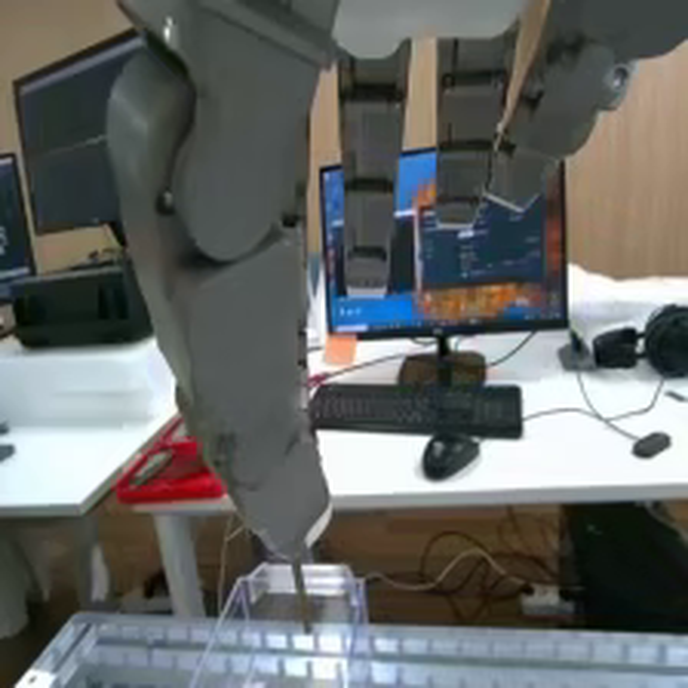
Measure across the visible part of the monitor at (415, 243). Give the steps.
Actual span ≈ 54.0 cm
Edges: (322, 247), (565, 239)
Span in pixels = sqrt((565 - 322)^2 + (247 - 239)^2) = 243 px
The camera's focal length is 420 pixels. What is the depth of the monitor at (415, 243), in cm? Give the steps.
Distance from the camera = focal length * actual span / span in pixels = 420 * 54.0 / 243 = 93.3 cm
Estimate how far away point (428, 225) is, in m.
0.96
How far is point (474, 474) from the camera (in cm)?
66.1
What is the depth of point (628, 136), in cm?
204.3
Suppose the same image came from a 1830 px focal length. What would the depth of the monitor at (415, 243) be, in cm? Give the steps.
Distance from the camera = focal length * actual span / span in pixels = 1830 * 54.0 / 243 = 406.7 cm
